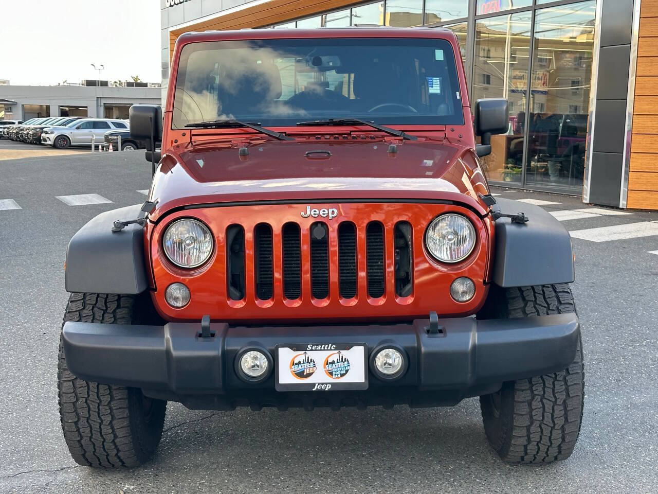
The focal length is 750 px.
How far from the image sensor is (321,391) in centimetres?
271

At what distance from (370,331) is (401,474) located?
829 millimetres

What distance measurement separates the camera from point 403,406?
3957 mm

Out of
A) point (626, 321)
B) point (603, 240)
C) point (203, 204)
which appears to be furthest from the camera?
point (603, 240)

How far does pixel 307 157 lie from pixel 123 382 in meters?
1.24

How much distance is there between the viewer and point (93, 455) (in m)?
3.07

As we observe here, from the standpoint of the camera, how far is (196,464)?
10.7ft

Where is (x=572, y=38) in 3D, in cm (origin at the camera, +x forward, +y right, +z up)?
(1295, 424, 361)

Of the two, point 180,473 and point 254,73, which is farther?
point 254,73

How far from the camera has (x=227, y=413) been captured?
151 inches

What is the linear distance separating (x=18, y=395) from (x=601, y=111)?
34.1 feet

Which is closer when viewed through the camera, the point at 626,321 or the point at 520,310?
the point at 520,310

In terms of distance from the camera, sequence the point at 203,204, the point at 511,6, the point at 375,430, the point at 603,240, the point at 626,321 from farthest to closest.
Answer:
the point at 511,6, the point at 603,240, the point at 626,321, the point at 375,430, the point at 203,204

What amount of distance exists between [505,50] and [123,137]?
21.0 meters

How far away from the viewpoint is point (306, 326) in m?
2.81

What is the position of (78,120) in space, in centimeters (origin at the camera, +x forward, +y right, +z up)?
(3397, -1143, 575)

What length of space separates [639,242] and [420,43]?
5.78m

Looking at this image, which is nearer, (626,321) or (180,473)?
(180,473)

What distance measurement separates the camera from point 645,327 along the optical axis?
5328 mm

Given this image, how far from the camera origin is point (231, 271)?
111 inches

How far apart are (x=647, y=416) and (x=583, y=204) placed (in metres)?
9.15

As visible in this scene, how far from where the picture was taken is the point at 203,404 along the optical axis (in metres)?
2.92

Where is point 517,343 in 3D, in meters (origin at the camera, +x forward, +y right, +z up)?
(2.68, 0.68, -0.35)
